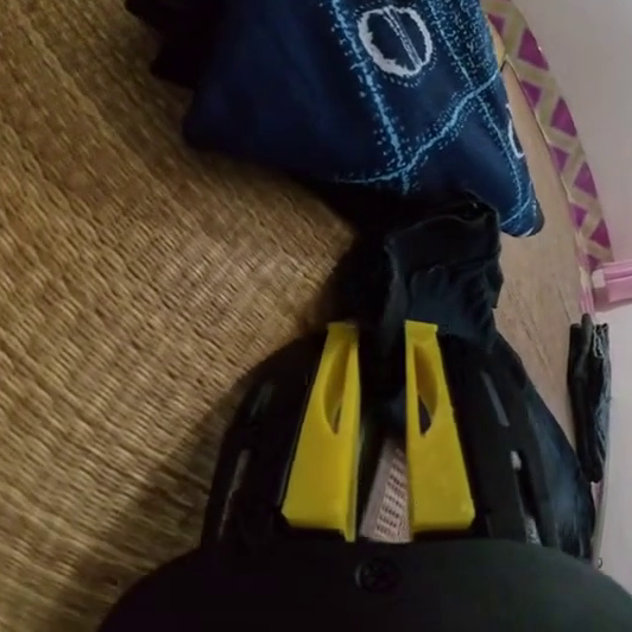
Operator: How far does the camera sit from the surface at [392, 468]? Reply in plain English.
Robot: The surface at [392, 468] sits 189 mm from the camera.
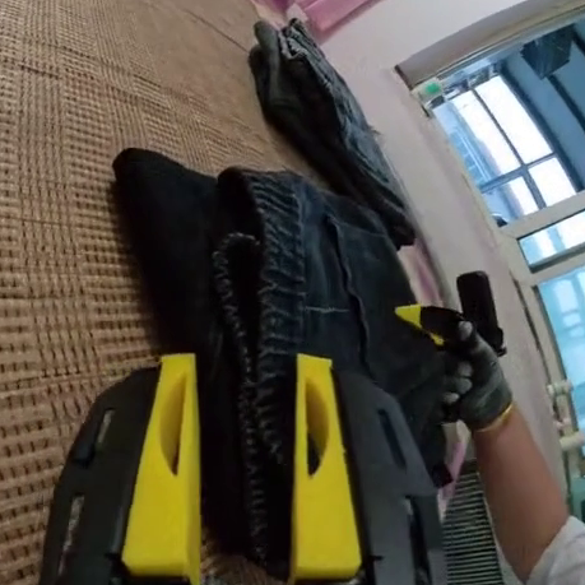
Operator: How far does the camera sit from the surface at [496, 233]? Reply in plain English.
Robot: The surface at [496, 233] sits 1220 mm from the camera.
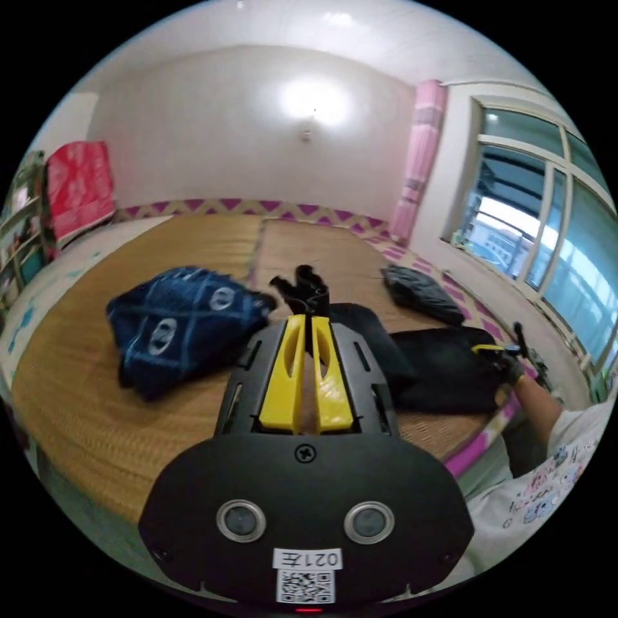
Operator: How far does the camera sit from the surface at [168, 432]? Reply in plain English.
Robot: The surface at [168, 432] sits 191 mm from the camera.
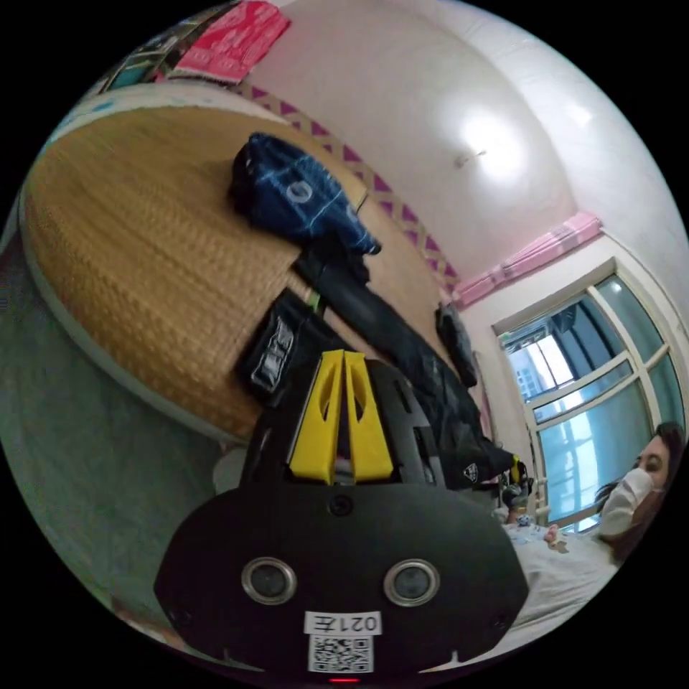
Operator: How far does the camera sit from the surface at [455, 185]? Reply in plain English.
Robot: The surface at [455, 185] sits 1338 mm from the camera.
